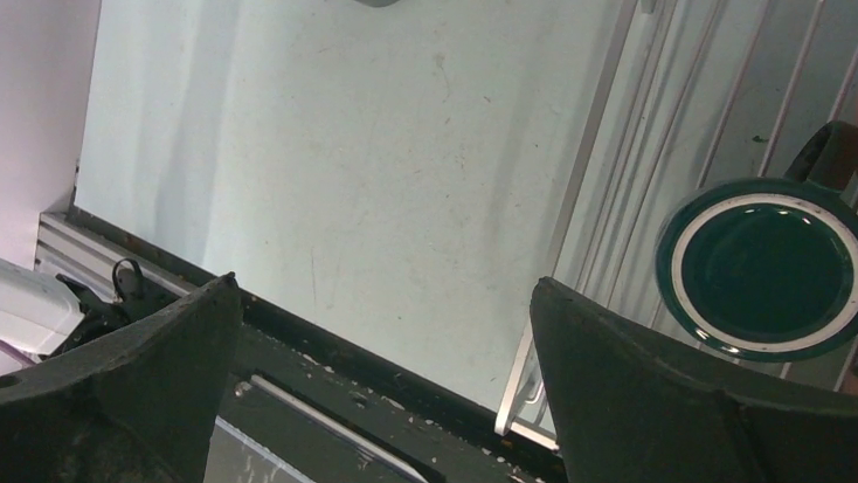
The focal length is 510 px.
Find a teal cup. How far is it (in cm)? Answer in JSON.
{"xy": [767, 267], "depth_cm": 21.6}
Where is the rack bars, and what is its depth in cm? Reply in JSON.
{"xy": [593, 126], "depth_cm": 36.1}
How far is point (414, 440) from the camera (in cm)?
44.8
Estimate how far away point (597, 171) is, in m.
0.367
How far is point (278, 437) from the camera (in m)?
0.524
